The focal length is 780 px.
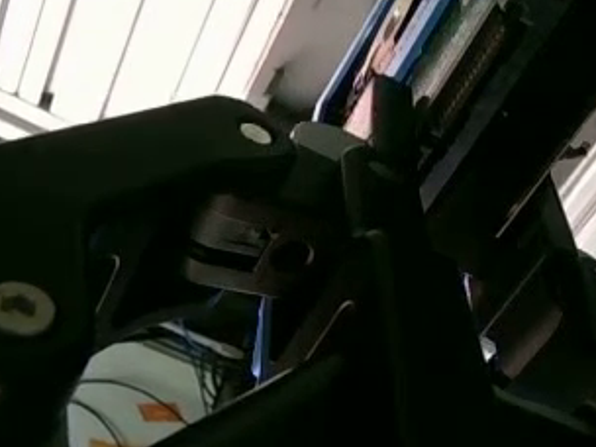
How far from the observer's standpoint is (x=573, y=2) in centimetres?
11.4

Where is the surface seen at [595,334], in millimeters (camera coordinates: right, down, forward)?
(41, 15, 103)

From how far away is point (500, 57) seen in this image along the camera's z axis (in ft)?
0.399

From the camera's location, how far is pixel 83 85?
53.3 cm

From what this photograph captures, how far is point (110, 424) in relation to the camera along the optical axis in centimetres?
172.7

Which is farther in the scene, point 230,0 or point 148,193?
point 230,0

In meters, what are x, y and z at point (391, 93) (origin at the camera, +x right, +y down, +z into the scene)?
(0.017, -0.024, 0.142)

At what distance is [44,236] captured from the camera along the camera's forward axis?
0.268 ft

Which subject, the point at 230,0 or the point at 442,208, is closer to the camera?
the point at 442,208

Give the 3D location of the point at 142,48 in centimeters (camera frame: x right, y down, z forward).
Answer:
(-9.8, -11.3, 51.1)

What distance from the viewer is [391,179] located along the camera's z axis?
0.112 metres

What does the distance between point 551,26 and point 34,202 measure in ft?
0.259

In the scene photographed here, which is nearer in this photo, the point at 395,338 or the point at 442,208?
the point at 395,338

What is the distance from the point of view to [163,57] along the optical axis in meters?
0.511

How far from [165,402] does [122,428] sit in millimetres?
136

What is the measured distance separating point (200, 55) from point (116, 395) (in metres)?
1.299

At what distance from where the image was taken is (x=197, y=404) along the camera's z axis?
64.80 inches

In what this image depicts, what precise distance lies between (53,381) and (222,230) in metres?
0.040

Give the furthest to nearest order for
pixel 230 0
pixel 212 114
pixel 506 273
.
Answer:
pixel 230 0
pixel 506 273
pixel 212 114

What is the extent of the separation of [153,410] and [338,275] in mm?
1653

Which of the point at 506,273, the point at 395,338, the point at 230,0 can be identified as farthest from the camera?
the point at 230,0

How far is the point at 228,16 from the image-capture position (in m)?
0.488
